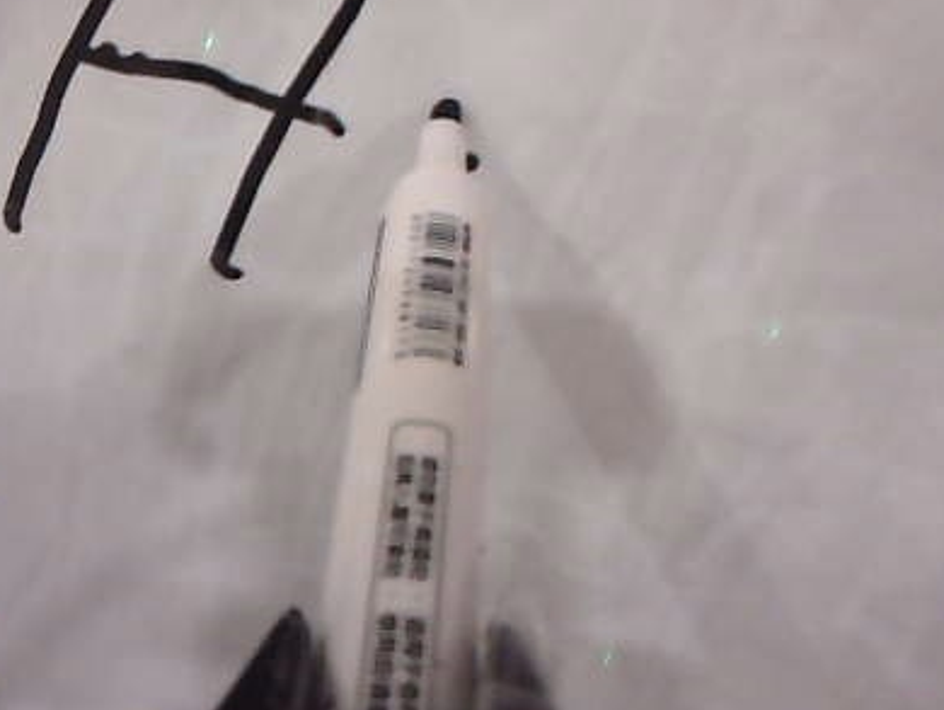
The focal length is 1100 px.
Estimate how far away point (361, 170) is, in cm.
17.0
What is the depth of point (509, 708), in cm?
8.6
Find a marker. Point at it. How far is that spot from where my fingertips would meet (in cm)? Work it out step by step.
Where the fingertips would meet: at (383, 658), depth ≈ 9.6 cm
Marker: at (400, 626), depth ≈ 9.2 cm
Forward = object depth - fingertip depth = 9.2 - 9.6 = -0.4 cm
Right of the fingertips ≈ 0.2 cm
Down from the fingertips ≈ -0.4 cm
Straight-line distance = sqrt(forward^2 + right^2 + down^2) = sqrt((-0.4)^2 + 0.2^2 + (-0.4)^2) = 0.6 cm
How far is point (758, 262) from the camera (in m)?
0.164
